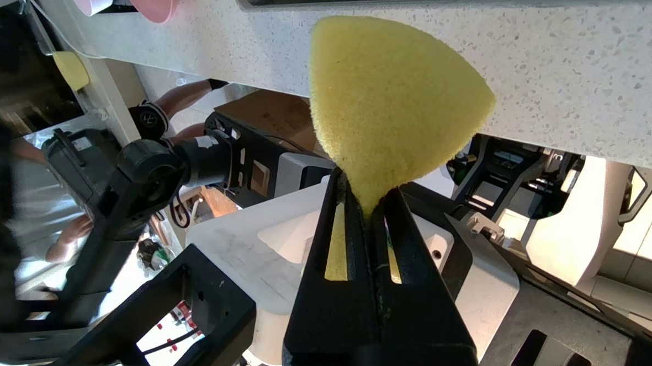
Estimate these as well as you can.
Input: What's the 3D distance the spot at pixel (580, 120) to the spot at pixel (72, 71)?
Output: 128.2cm
Input: What's the 3D distance the spot at pixel (121, 17) to the spot at pixel (107, 326)?
Output: 65.0cm
Input: What's the 3D distance the spot at pixel (162, 231) to the spot at pixel (180, 12)?
Output: 118.9cm
Input: Please report the distance between the lens and the spot at pixel (107, 326).
Output: 26.4cm
Input: Which is further off, the spot at pixel (162, 231) or the spot at pixel (94, 57)?
Output: the spot at pixel (162, 231)
